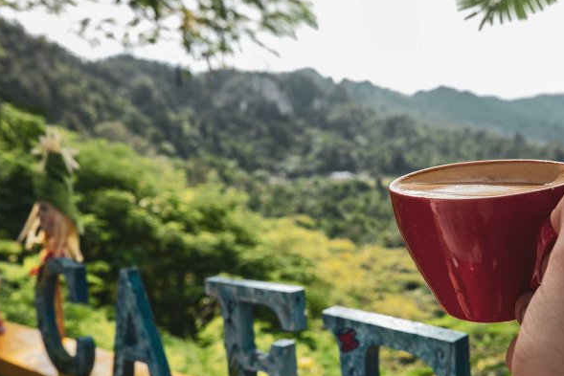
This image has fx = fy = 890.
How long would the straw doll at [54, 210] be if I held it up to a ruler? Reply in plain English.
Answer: The longest visible dimension of the straw doll at [54, 210] is 0.3 m.
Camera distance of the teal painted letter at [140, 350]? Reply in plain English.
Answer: The distance from the camera to the teal painted letter at [140, 350] is 1.2 m.
